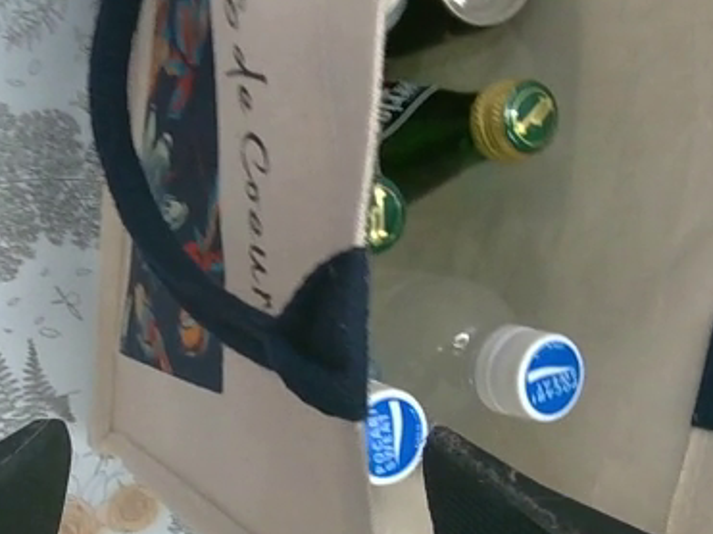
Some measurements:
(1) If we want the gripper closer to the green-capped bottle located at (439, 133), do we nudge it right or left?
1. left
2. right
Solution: 2
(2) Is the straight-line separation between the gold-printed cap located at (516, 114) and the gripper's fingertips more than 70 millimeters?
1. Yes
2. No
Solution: 1
